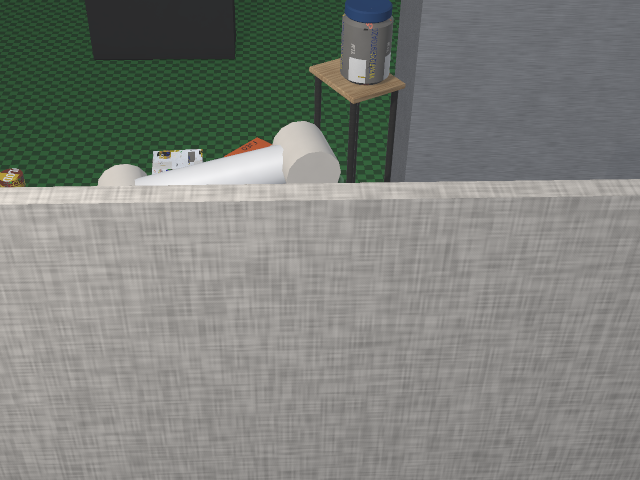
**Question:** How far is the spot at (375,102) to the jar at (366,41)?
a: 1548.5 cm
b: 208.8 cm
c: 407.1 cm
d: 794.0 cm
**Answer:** b

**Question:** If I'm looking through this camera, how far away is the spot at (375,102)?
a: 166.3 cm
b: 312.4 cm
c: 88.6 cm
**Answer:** b

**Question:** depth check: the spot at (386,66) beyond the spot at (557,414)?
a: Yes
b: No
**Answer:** a

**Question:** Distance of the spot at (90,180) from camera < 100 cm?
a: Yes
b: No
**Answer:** b

